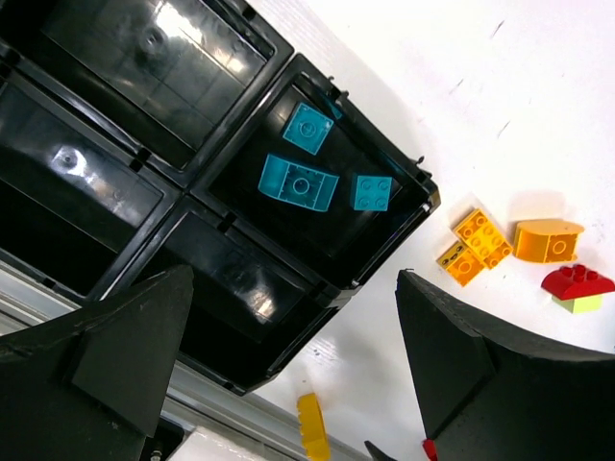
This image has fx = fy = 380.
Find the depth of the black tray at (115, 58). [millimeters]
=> 294 mm
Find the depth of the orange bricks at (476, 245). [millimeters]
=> 373 mm
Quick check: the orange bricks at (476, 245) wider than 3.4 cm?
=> Yes
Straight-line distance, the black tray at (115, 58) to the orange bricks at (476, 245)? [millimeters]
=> 361 mm
